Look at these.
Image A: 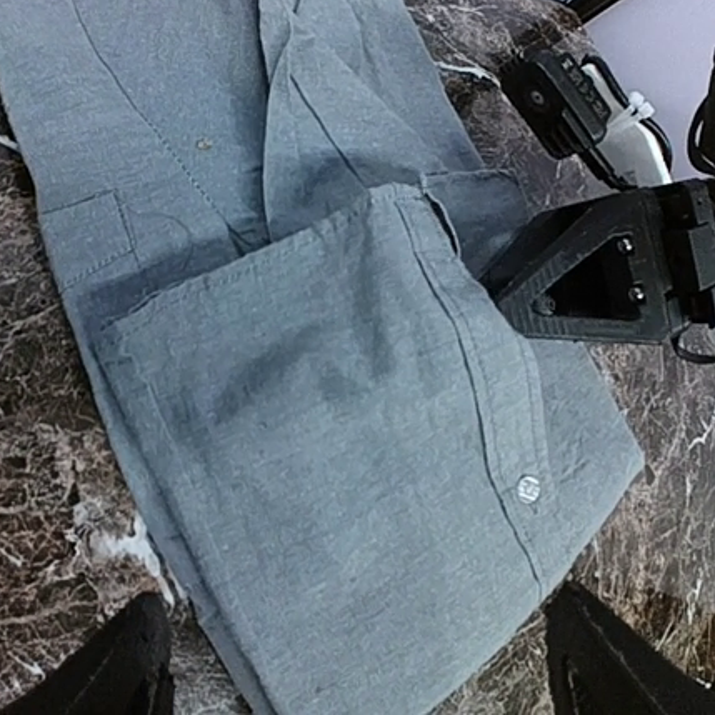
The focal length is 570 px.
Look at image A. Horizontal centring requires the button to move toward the left.
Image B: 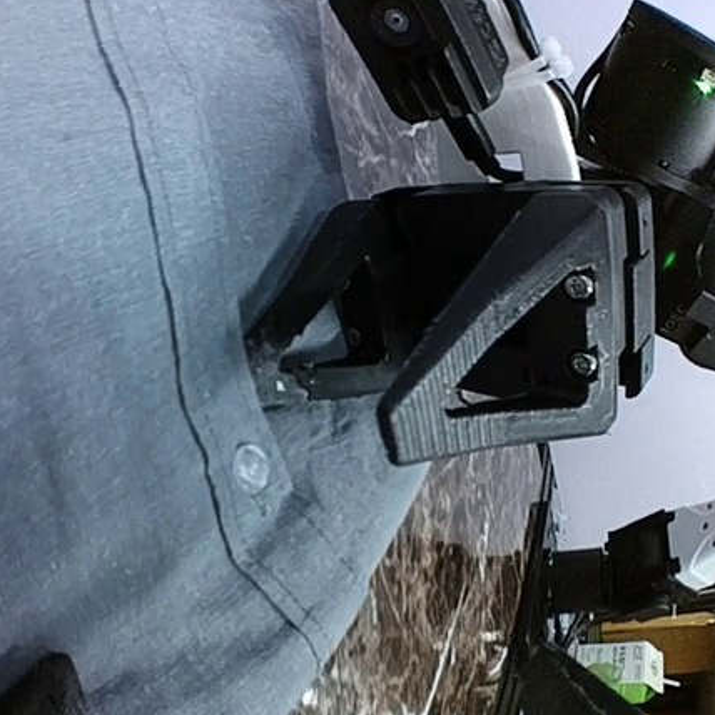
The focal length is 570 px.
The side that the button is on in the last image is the left.
